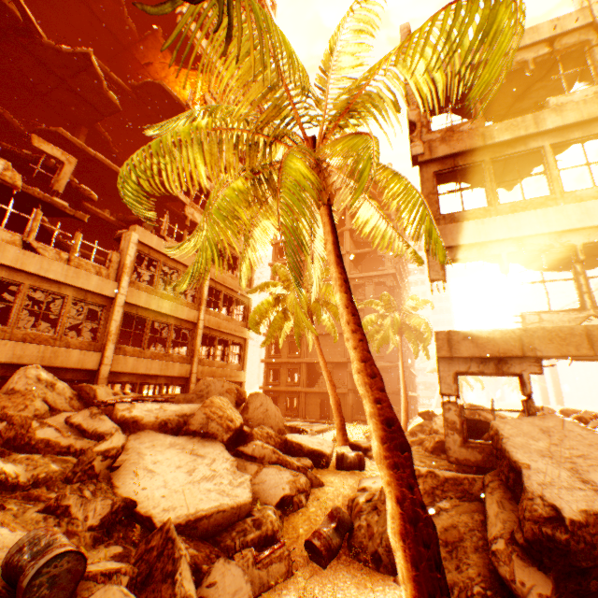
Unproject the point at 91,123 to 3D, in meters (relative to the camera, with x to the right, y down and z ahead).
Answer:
(-13.34, -11.24, 19.19)

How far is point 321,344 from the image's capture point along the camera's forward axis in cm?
3331

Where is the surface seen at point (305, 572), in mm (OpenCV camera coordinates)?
(107, 4817, 5270)

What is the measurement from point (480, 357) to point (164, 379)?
44.9 ft

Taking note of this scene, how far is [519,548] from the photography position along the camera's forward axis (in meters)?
3.79

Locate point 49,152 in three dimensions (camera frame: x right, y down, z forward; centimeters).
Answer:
(-1085, -637, 1302)

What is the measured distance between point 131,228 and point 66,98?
35.0ft

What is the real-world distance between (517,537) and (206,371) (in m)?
15.9

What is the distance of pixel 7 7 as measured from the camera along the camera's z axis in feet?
43.5

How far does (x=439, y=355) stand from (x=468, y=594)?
455cm

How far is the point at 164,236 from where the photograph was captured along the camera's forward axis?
51.4 feet

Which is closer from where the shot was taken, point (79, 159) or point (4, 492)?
point (4, 492)

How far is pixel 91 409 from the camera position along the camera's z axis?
8.12 metres

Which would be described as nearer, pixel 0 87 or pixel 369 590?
pixel 369 590

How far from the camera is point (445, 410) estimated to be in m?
7.26

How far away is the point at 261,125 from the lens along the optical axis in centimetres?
443

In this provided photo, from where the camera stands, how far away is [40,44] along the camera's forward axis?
14758 mm

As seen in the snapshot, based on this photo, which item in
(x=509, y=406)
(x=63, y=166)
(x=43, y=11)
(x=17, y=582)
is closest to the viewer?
(x=17, y=582)

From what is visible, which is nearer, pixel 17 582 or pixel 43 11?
pixel 17 582

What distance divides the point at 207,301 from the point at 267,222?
18975 millimetres

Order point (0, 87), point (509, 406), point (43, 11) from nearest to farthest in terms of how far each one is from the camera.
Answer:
point (0, 87) < point (43, 11) < point (509, 406)

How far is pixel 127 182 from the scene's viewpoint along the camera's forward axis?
423 centimetres

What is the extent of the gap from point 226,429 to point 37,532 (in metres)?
5.54
